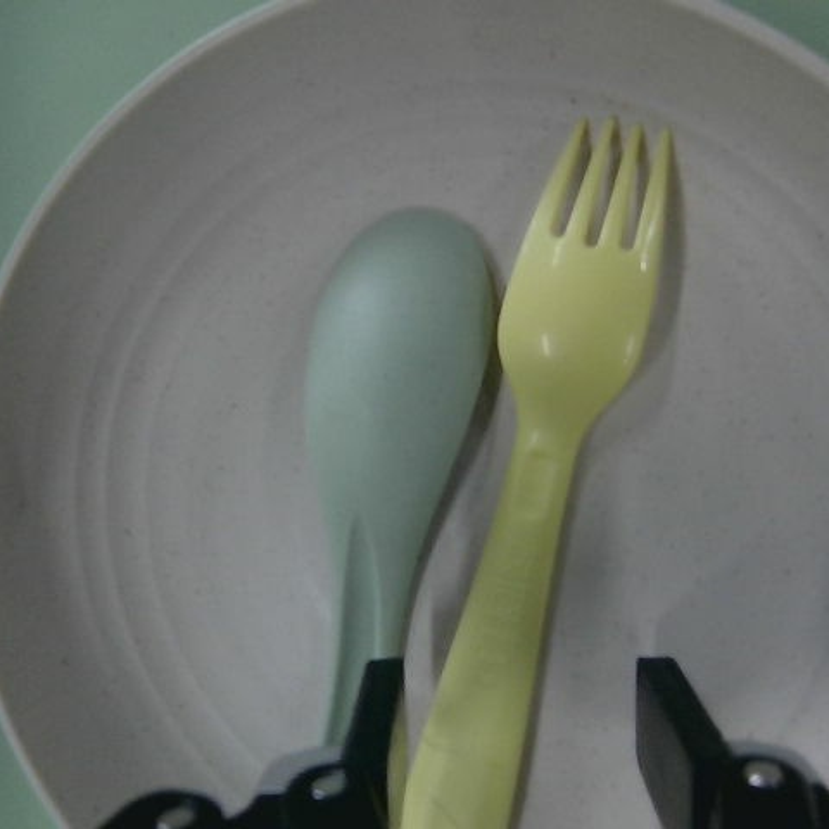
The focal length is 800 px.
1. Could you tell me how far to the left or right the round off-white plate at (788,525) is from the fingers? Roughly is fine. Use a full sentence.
The sideways correction needed to align the end effector with the round off-white plate at (788,525) is 5 cm to the right.
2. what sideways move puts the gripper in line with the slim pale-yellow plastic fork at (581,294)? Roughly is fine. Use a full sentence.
Compared with the fingertips, the slim pale-yellow plastic fork at (581,294) sits off to the side by 1 cm to the right.
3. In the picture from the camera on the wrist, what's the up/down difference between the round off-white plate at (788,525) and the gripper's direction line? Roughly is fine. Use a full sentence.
According to the wrist camera, the round off-white plate at (788,525) sits relative to the claw's center line at 4 cm up.
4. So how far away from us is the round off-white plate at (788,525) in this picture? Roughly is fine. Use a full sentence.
The depth at the round off-white plate at (788,525) is 15 cm.
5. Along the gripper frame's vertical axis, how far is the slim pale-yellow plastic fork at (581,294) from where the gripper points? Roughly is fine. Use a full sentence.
The up/down move of the end effector in its own frame that lines it up with the slim pale-yellow plastic fork at (581,294) is 8 cm up.
